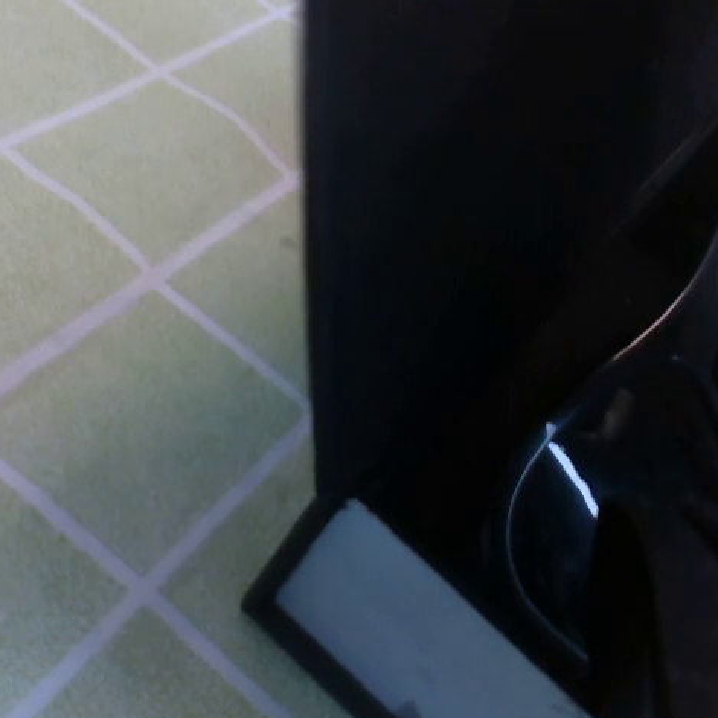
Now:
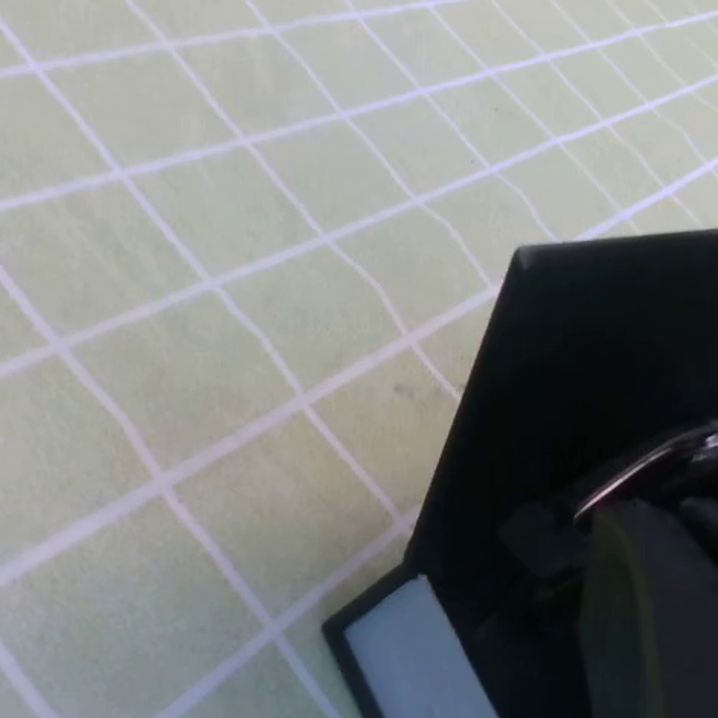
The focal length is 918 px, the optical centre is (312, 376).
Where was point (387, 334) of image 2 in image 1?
[262, 177]
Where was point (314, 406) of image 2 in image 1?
[171, 281]
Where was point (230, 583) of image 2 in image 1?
[69, 538]
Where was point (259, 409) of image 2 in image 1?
[88, 297]
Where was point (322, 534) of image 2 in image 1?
[202, 446]
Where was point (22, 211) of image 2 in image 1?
out of view
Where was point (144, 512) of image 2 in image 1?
out of view
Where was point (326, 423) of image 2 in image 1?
[191, 300]
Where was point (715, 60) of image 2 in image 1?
out of view
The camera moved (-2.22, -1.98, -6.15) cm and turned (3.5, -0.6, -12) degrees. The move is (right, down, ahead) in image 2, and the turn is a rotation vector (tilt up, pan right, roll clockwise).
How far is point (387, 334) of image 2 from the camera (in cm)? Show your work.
Match in image 1: (262, 177)
Lens distortion: small
Corrected for the turn = (262, 177) rotated by (-3.5, 0.6, 12) degrees = (308, 230)
Parallax in y = 230 - 334 = -104 px
Pixels from centre = 230 - 376 = -146 px
Depth = (focal length * move down - pixels from centre * move ahead) / parallax = (918 * (-1.98) - (-146) * (-6.15)) / (-104) = (-1817.64 - 897.9) / (-104) = -2715.54 / (-104) = 26.1 cm
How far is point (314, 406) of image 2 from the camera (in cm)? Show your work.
Match in image 1: (171, 281)
Lens distortion: small
Corrected for the turn = (171, 281) rotated by (-3.5, 0.6, 12) degrees = (198, 311)
Parallax in x = 198 - 314 = -116 px
Pixels from centre = 198 - 312 = -114 px
Depth = (focal length * move right - pixels from centre * move ahead) / parallax = (918 * (-2.22) - (-114) * (-6.15)) / (-116) = (-2037.96 - 701.1) / (-116) = -2739.06 / (-116) = 23.6 cm
